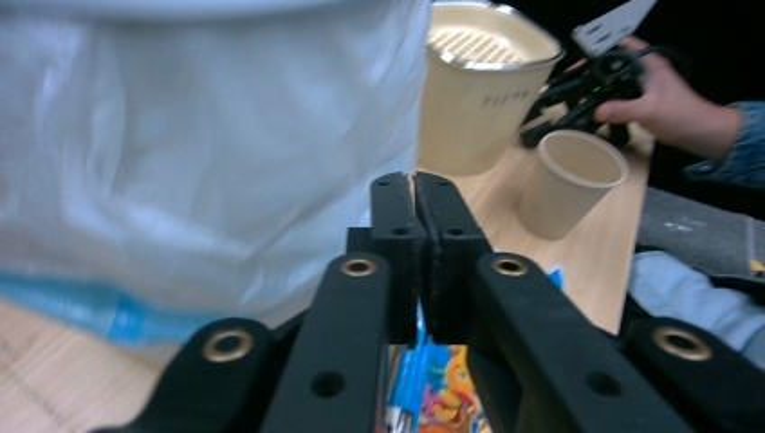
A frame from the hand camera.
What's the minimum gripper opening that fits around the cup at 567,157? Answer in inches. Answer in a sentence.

To fit around the cup at 567,157, the fingers should spread 2.7in.

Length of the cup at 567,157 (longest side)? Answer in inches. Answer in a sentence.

In real life, the cup at 567,157 is about 4.0in long.

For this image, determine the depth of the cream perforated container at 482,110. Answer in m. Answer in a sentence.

The camera sees the cream perforated container at 482,110 at a depth of 0.362m.

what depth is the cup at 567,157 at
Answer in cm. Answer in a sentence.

The cup at 567,157 lies at roughly 37.7cm from the camera.

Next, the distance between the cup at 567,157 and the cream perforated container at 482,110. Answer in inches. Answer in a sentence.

A straight line from the cup at 567,157 to the cream perforated container at 482,110 would be 3.8in long.

